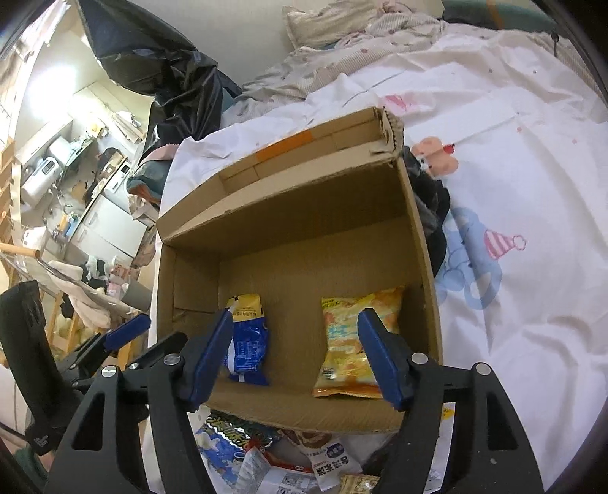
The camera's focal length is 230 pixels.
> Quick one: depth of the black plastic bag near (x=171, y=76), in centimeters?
About 68.6 cm.
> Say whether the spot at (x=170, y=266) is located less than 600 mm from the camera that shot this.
yes
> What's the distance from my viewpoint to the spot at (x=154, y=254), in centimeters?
Roughly 200.7 cm.
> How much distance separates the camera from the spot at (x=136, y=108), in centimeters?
Close to 232.5 cm.
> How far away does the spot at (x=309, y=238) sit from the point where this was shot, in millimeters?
That's 278 mm.
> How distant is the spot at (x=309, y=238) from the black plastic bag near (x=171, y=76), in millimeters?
Looks like 1005 mm.
